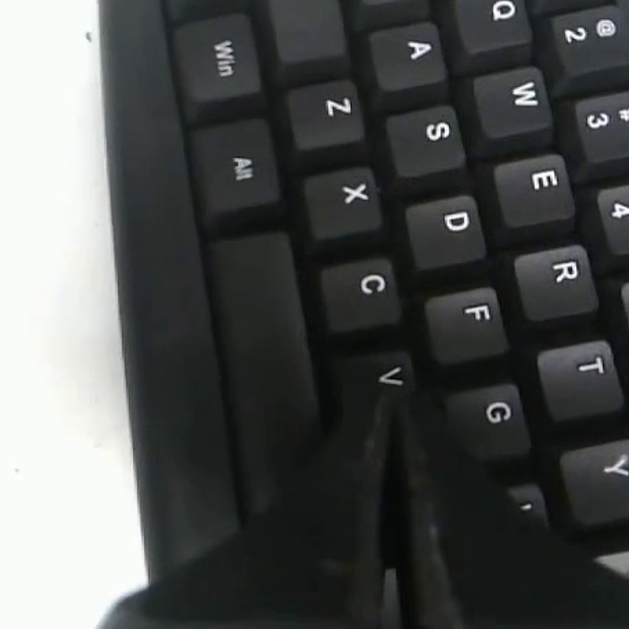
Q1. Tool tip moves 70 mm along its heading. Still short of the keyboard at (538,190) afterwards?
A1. no

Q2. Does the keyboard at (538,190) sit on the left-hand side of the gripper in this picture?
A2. no

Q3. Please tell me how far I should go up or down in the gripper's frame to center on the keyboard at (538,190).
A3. 44 mm up

